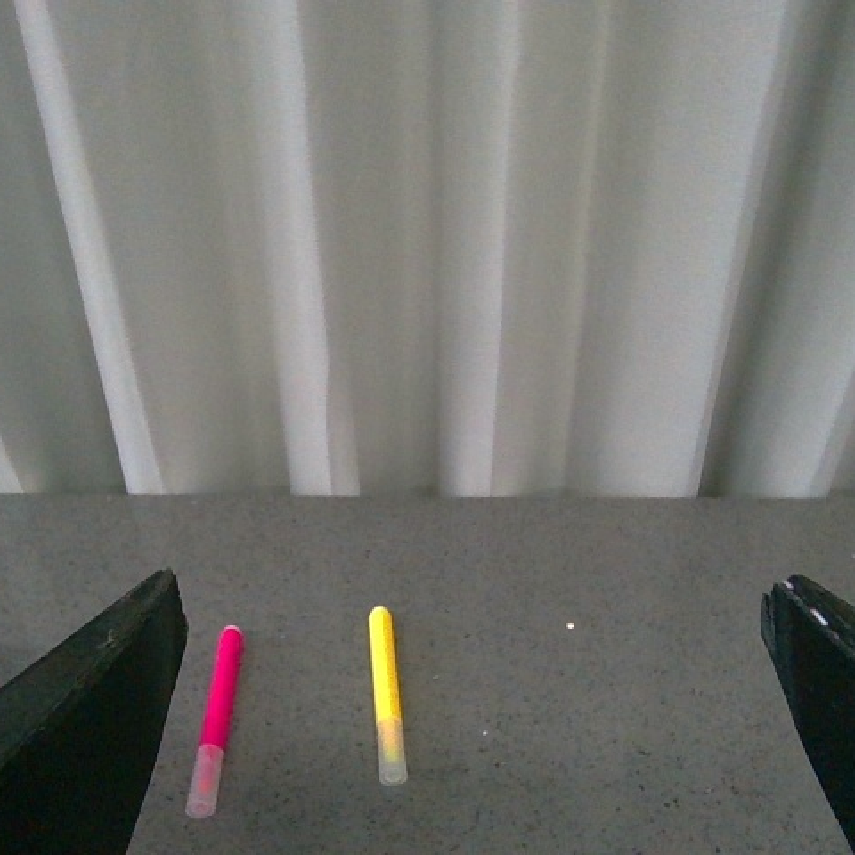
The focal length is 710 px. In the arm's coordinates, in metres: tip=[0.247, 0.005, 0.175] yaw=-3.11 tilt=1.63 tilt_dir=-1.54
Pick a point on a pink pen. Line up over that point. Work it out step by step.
Pink pen: at (219, 704)
Where the gripper would land: below the picture
Error right in the picture ≈ -0.132 m
Error up in the picture ≈ 0.232 m
Picture right, in the arm's axes = (cos(yaw), sin(yaw)) = (cos(-3.11), sin(-3.11)) = (-1.000, -0.032)
Picture up, in the arm's axes = (-sin(yaw), cos(yaw)) = (0.032, -1.000)
Move = error right · picture right + error up · picture up = -0.132 · (-1.000, -0.032) + 0.232 · (0.032, -1.000) = (0.139, -0.228) m
Target = tip + move = (0.247, 0.005) + (0.139, -0.228) = (0.386, -0.223) m
Distance to move = √(0.139² + (-0.228)²) = 0.267 m
Lined up before moving (within 0.02 m)? 0.267 ≥ 0.02, so no
